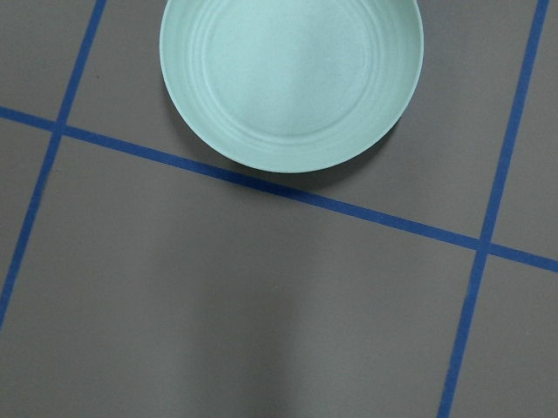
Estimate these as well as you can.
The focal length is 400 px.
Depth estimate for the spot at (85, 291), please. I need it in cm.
about 37 cm
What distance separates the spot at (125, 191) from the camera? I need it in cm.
about 38 cm
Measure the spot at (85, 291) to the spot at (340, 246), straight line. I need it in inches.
about 9 in
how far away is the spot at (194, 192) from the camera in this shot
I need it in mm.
about 373 mm
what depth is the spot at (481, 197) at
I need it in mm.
about 364 mm
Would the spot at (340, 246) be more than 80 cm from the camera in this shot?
nope
